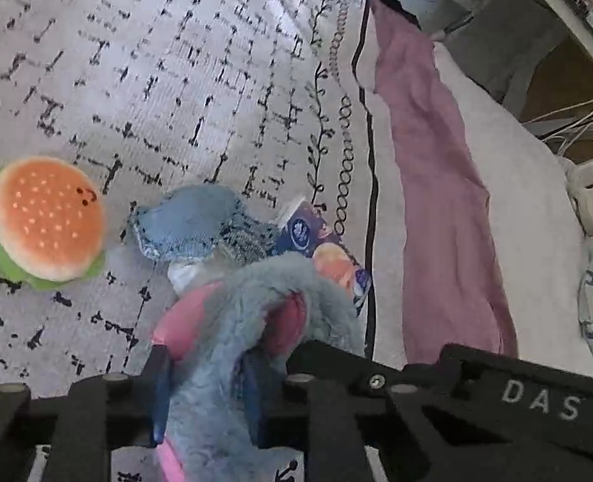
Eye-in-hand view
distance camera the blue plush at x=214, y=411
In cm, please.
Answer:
Its depth is about 13.3 cm.
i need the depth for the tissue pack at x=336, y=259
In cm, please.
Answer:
Looks like 27.3 cm.
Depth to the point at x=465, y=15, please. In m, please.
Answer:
Close to 0.900 m.
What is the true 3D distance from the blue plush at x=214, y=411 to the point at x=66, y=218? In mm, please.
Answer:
About 98 mm apart.
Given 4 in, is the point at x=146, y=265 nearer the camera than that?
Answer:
No
